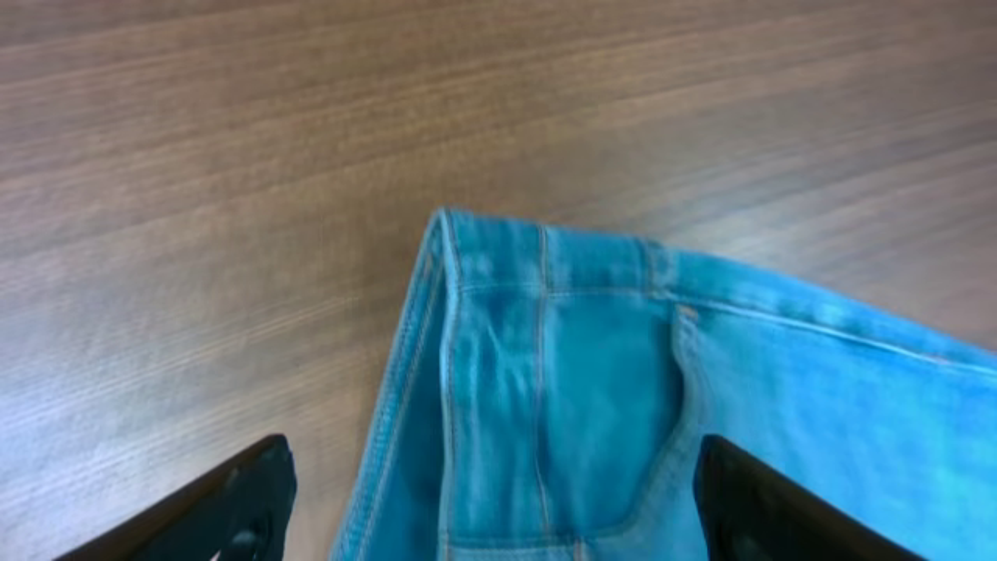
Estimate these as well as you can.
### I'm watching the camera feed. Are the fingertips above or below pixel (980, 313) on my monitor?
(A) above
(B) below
B

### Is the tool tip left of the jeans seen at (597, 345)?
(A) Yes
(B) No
A

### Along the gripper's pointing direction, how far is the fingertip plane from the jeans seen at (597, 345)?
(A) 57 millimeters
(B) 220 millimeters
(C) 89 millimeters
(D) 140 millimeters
C

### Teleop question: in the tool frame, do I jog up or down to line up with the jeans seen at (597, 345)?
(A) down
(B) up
A

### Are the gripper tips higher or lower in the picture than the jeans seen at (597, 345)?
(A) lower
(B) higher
A

